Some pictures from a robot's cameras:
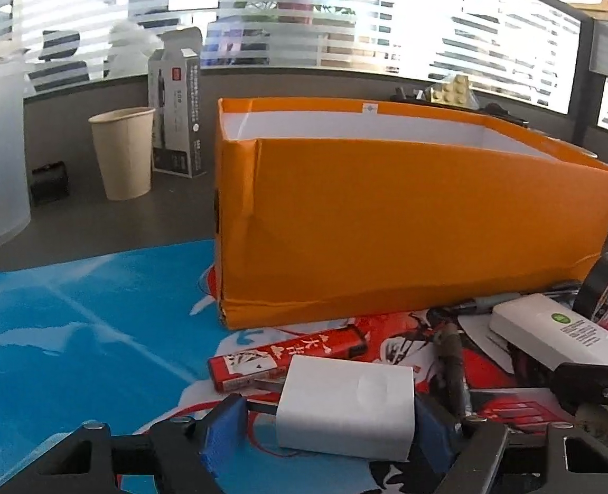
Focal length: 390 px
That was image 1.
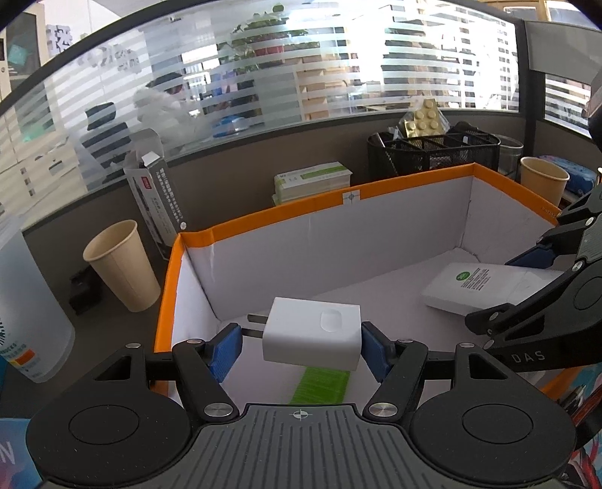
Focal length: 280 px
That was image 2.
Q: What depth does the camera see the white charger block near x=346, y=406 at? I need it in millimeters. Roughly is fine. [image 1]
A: 131mm
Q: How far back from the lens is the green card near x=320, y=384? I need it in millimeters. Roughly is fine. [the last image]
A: 183mm
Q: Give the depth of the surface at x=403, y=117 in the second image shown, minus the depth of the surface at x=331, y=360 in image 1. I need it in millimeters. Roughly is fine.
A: 202mm
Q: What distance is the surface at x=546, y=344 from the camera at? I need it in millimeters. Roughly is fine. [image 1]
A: 174mm
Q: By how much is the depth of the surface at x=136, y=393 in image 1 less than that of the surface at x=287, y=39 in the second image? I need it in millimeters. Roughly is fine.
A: 107mm
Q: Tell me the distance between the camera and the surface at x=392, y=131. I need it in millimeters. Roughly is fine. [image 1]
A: 378mm
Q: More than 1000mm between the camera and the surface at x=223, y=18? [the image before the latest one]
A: Nope
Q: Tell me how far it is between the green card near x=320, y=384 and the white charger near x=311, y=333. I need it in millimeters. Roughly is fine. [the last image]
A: 72mm
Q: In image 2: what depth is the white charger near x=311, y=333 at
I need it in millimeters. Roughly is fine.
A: 134mm
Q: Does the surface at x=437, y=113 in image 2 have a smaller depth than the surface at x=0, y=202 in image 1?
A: Nope
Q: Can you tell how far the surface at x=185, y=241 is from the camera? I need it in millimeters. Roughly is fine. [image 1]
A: 311mm
